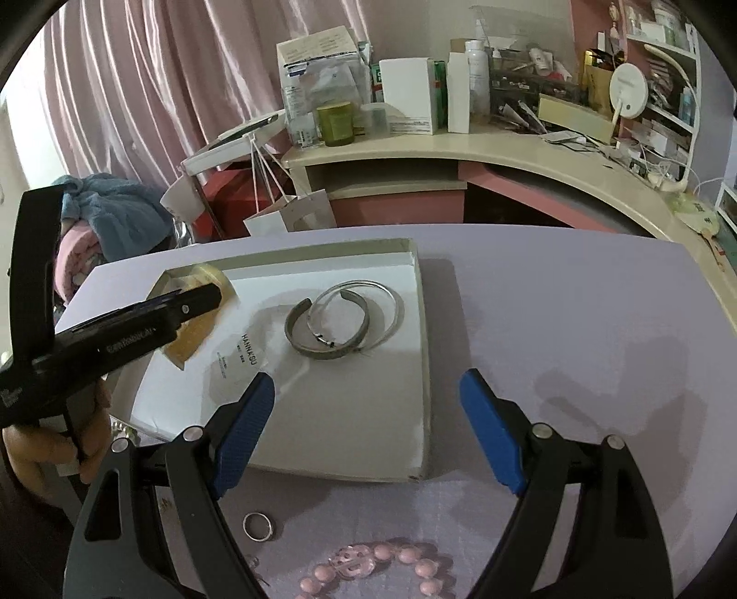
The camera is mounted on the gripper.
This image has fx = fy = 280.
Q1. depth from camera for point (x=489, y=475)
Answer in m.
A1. 0.133 m

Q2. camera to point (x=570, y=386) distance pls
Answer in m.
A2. 0.156 m

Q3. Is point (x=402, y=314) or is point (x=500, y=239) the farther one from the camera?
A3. Point (x=500, y=239)

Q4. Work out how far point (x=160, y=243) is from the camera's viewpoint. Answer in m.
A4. 0.928 m

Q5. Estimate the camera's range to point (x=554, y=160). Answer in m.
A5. 0.430 m

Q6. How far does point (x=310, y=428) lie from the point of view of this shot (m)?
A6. 0.171 m

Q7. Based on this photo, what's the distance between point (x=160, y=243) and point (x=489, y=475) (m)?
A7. 1.267 m

